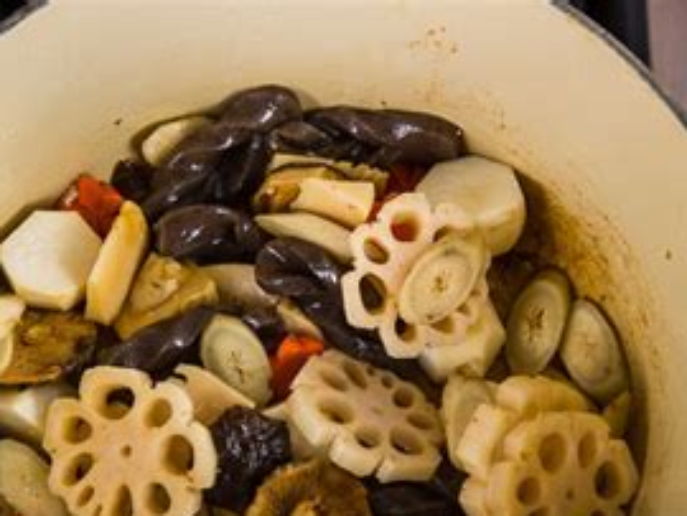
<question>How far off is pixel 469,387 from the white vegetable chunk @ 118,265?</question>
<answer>12.1cm</answer>
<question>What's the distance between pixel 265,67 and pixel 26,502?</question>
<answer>16.7cm</answer>
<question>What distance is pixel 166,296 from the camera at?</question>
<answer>72.1cm</answer>
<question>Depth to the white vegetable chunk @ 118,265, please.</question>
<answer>72.3cm</answer>
